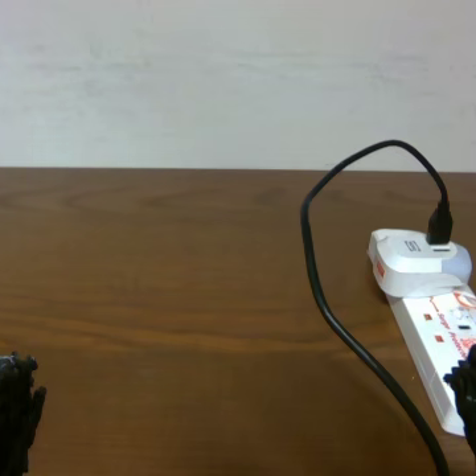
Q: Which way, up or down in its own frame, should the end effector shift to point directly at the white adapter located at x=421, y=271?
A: Move the gripper down.
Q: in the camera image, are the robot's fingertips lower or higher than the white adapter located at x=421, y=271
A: The robot's fingertips are lower in the camera image.
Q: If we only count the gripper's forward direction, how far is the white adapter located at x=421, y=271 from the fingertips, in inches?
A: Approximately 8.5 inches.
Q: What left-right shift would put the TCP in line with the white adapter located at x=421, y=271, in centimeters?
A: From here, 14.1 centimeters to the right.
